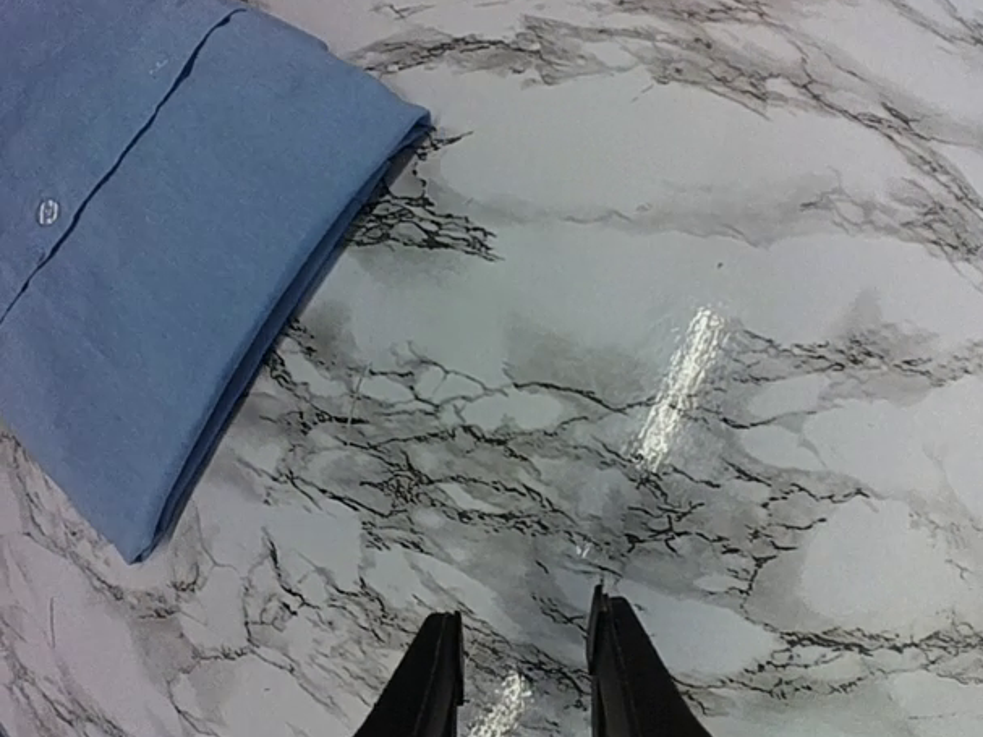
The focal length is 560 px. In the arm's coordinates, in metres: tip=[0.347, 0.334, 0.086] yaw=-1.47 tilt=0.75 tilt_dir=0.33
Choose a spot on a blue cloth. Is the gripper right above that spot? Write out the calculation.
Blue cloth: at (191, 151)
Going straight down, the gripper lands at: (558, 582)
Gap right in the picture ≈ -0.143 m
Gap up in the picture ≈ 0.164 m
Picture right, in the arm's axes = (cos(yaw), sin(yaw)) = (cos(-1.47), sin(-1.47)) = (0.101, -0.995)
Picture up, in the arm's axes = (-sin(yaw), cos(yaw)) = (0.995, 0.101)
Move = gap right × picture right + gap up × picture up = -0.143 × (0.101, -0.995) + 0.164 × (0.995, 0.101) = (0.149, 0.159) m
Goal = tip + move = (0.347, 0.334) + (0.149, 0.159) = (0.496, 0.493) m
Length of the move = √(0.149² + 0.159²) = 0.218 m
Lined up (within 0.02 m)? 0.218 ≥ 0.02, so no
